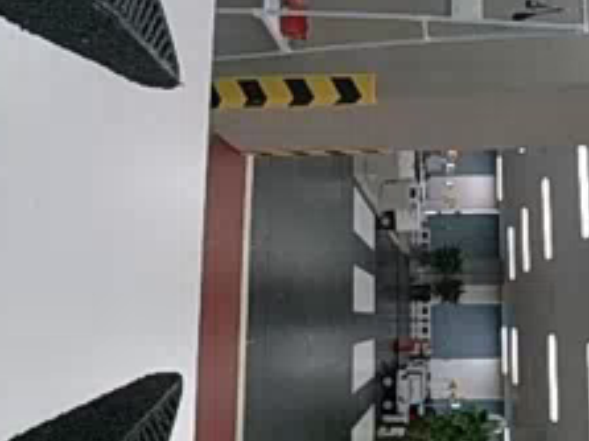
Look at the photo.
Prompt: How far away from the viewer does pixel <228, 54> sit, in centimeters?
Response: Roughly 239.4 cm from the viewpoint.

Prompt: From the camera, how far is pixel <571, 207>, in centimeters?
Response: It's about 690.0 cm away.

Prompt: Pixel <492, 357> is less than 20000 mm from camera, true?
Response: yes

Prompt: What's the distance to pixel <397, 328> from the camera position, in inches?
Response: Estimated at 378.9 in.

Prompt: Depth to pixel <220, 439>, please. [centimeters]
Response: The camera is 284.0 cm from pixel <220, 439>.

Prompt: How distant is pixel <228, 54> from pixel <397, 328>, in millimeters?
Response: I'd say 7916 mm.

